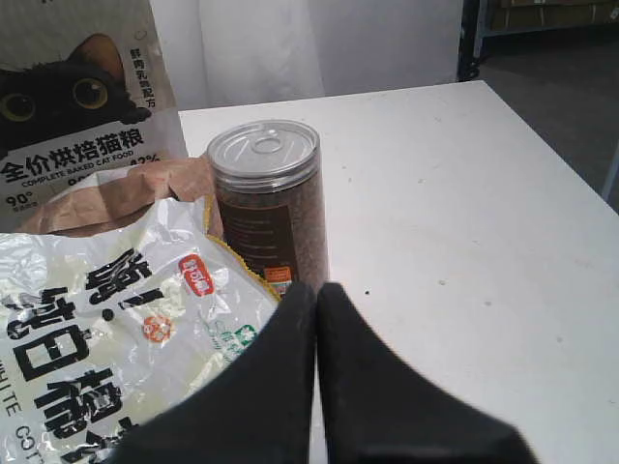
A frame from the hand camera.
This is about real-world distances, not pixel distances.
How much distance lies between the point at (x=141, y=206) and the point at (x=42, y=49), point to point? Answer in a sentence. That's roughly 11.2 cm.
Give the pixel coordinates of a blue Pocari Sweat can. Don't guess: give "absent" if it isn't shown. absent
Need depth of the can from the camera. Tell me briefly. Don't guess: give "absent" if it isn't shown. Close to 27.1 cm.
